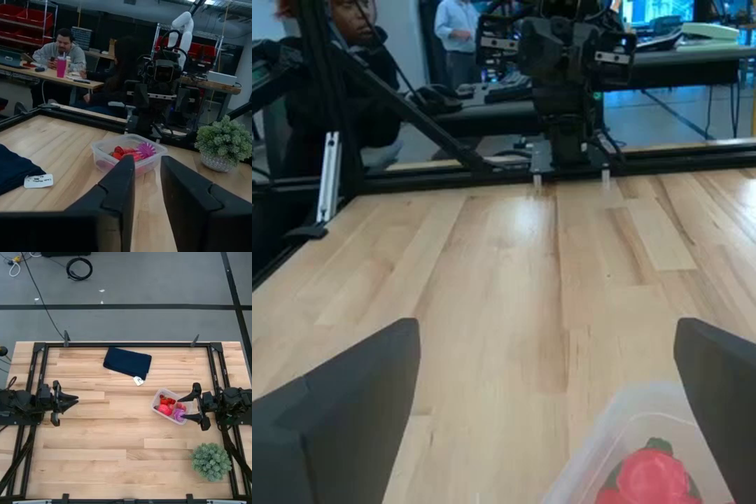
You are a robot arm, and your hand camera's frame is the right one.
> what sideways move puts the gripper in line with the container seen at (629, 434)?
1.9 in right, more or less.
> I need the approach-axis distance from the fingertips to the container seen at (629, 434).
3.3 in or so.
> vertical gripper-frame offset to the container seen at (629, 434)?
Just 4.2 in down.
